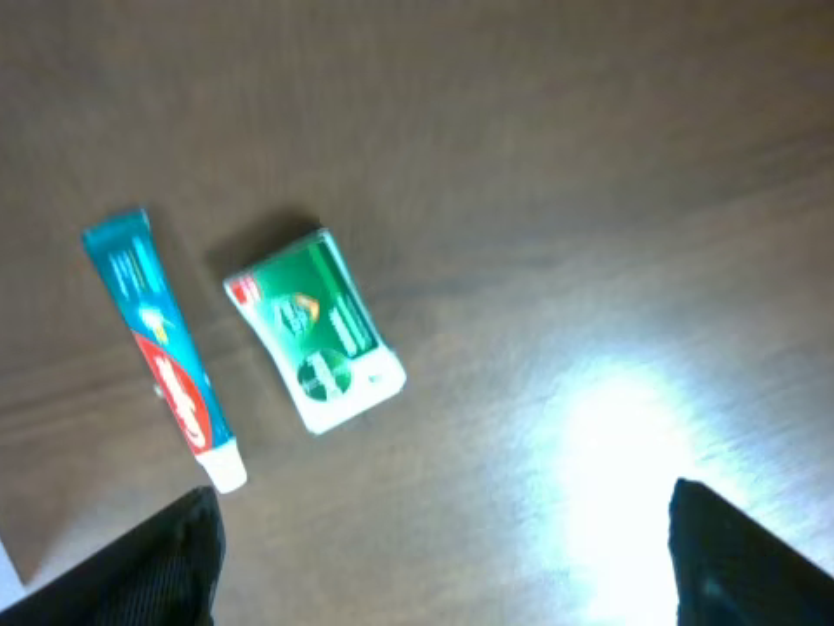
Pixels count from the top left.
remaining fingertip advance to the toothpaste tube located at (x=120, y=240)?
about 0.186 m

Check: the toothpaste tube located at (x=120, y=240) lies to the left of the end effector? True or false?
true

